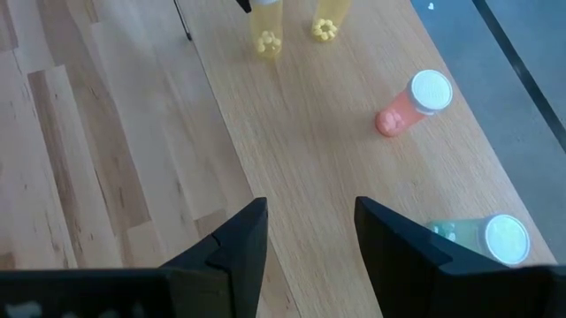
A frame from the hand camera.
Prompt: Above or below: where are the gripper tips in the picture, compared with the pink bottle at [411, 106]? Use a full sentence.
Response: The gripper tips appear below the pink bottle at [411, 106] in the picture.

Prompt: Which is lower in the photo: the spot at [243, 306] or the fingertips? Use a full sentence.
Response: In the photo, the spot at [243, 306] appears lower than the fingertips.

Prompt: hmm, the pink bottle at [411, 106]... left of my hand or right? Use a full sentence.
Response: To bring the tool in line with the pink bottle at [411, 106], nudge it right.

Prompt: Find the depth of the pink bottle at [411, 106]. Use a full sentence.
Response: Looking through the camera, the pink bottle at [411, 106] is about 17.8 cm away.

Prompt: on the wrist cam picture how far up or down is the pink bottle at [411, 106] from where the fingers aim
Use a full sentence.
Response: In the wrist view, the vertical jog that puts the tool tip in line with the pink bottle at [411, 106] is 2.4 cm up.

